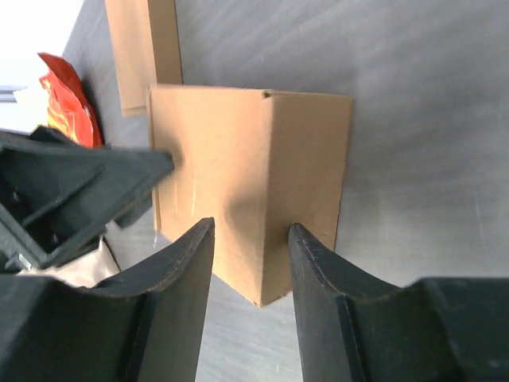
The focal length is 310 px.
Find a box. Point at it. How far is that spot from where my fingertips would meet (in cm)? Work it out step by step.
Where the fingertips would meet: pixel (249, 228), depth ≈ 14.9 cm
Box: pixel (258, 154), depth ≈ 13.4 cm
Ahead = object depth − fingertip depth = 13.4 − 14.9 = -1.5 cm
Right of the fingertips ≈ 0.4 cm
Down from the fingertips ≈ -3.3 cm
Distance = √(ahead² + right² + down²) = √((-1.5)² + 0.4² + (-3.3)²) = 3.6 cm
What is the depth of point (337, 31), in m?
0.16
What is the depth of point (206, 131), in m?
0.16
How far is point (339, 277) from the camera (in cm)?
8.1
